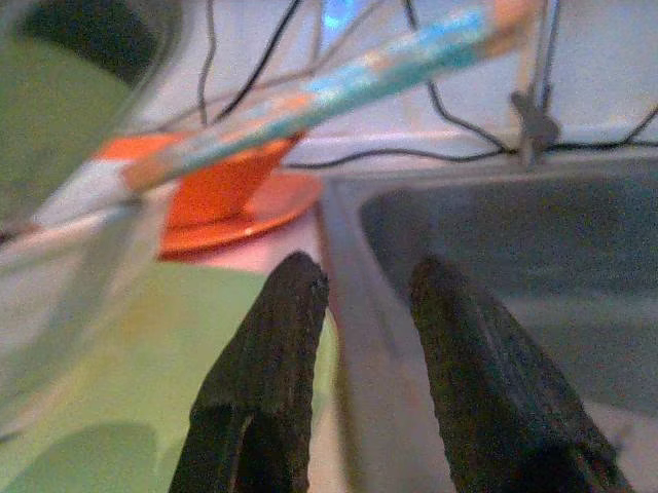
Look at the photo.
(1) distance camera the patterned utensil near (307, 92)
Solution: 3.3 inches from the camera.
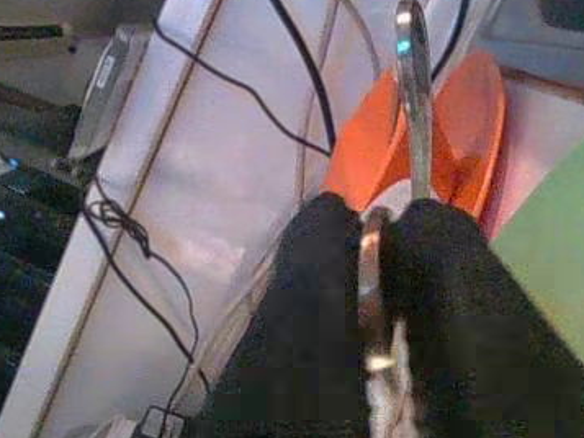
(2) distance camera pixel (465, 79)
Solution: 16.4 inches from the camera.
